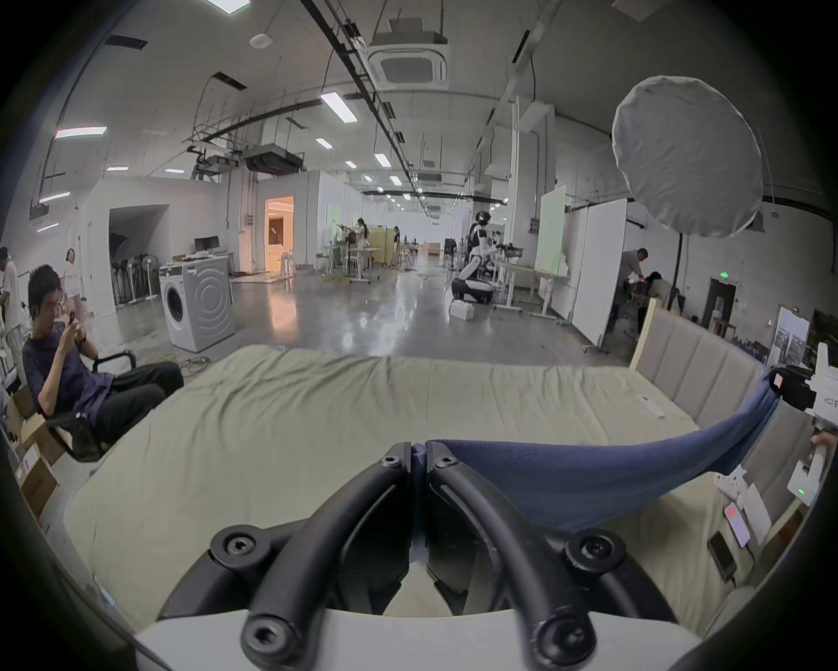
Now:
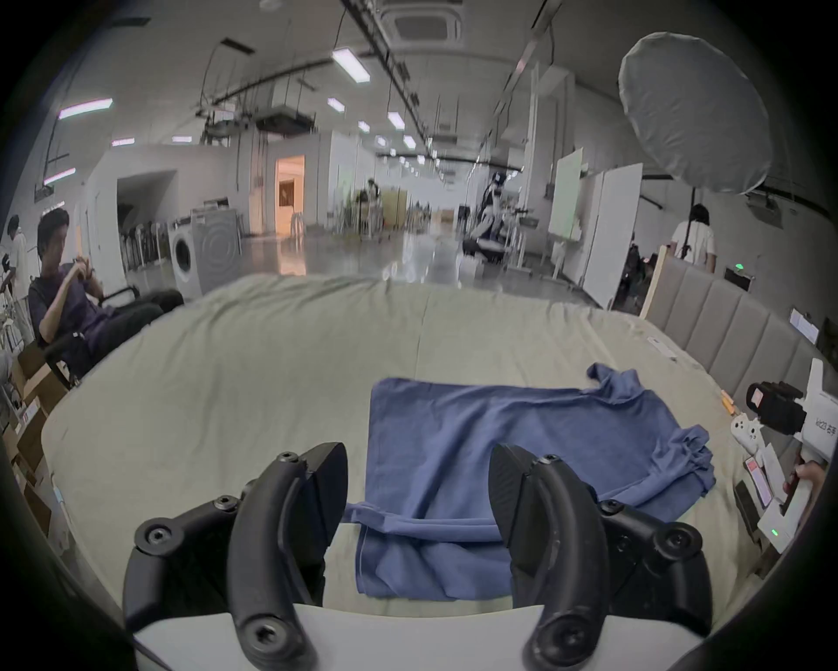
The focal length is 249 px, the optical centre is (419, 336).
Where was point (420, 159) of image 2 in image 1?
[406, 196]
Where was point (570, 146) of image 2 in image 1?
[552, 178]
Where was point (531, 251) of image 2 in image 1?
[519, 286]
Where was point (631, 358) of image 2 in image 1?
[621, 427]
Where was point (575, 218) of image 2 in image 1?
[561, 254]
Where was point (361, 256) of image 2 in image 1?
[351, 299]
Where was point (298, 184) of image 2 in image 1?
[287, 222]
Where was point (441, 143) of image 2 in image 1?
[425, 181]
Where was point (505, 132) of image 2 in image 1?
[488, 168]
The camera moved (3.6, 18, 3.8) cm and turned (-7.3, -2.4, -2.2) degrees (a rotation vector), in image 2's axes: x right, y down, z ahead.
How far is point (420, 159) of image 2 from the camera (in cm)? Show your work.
Same point in image 1: (406, 196)
Lens distortion: too large to triangulate
Depth ≈ 601.8 cm
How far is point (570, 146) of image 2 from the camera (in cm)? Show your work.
Same point in image 1: (552, 178)
Lens distortion: too large to triangulate
Depth ≈ 396.0 cm
